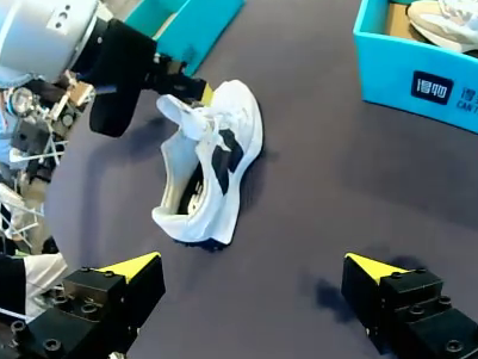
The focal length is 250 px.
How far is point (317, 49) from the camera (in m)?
0.448
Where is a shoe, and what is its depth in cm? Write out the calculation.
Position in the image: (217, 141)
Edge pixels: (165, 160), (250, 165)
Size in the image = √((250 - 165)² + (165 - 160)²) = 85 px
True size ≈ 13.3 cm
Depth = focal length × true size / size in the image = 250 × 13.3 / 85 = 39.1 cm
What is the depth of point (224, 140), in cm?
37.1
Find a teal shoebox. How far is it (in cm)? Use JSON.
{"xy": [423, 79], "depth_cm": 25.1}
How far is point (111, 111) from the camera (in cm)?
21.6
